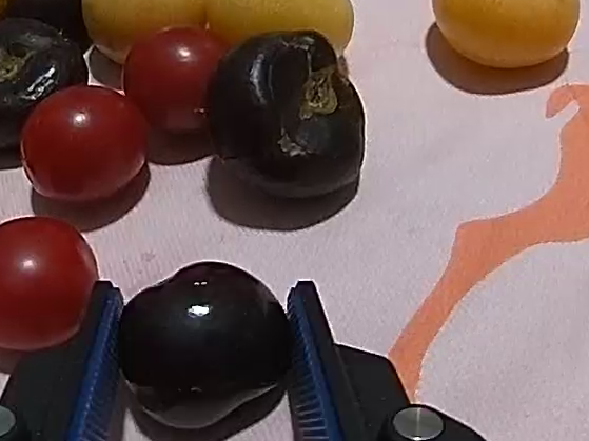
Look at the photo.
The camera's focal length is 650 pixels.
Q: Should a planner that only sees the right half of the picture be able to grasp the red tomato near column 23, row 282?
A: no
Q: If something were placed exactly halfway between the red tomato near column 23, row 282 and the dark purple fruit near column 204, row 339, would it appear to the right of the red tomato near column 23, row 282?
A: yes
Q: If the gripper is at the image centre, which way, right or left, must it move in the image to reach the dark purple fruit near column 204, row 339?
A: left
